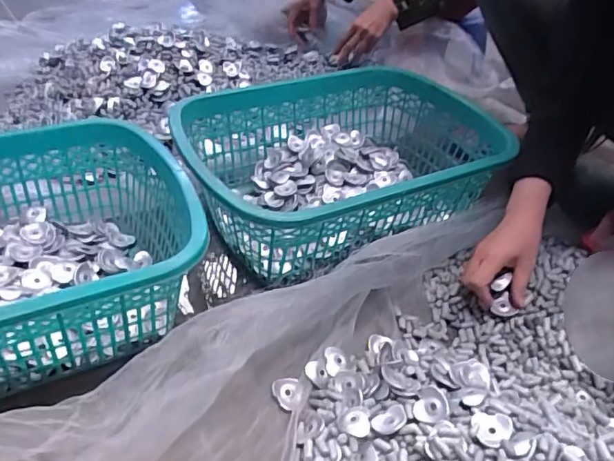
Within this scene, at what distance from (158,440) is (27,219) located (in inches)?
15.09

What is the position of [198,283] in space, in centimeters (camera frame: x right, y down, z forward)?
(-14.8, 7.3, 73.4)

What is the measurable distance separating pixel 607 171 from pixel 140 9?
1.298 m

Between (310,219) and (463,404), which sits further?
(310,219)

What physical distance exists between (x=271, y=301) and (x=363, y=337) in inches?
5.66

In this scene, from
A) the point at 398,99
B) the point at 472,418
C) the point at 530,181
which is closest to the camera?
the point at 472,418

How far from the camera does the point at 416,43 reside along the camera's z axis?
1279mm

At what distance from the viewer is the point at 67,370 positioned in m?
0.593

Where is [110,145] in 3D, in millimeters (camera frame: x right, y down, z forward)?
(-267, -116, 730)

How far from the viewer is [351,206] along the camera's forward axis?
62.4 cm

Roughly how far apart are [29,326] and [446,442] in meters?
0.403

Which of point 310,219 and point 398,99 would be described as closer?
point 310,219

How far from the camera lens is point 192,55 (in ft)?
3.429

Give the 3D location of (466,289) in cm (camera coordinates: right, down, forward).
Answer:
(20.9, 7.7, 70.4)

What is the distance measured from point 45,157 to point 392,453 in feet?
1.883

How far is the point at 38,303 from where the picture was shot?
46.9 centimetres

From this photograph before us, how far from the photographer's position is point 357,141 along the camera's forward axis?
922mm

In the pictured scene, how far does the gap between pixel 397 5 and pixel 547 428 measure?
0.893 m

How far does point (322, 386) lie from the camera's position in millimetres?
607

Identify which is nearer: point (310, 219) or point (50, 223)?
point (310, 219)

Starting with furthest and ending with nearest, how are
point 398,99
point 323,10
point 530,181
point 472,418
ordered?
point 323,10, point 398,99, point 530,181, point 472,418

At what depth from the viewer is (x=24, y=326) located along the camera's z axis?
50.1 cm

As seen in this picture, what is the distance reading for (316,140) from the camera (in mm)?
909
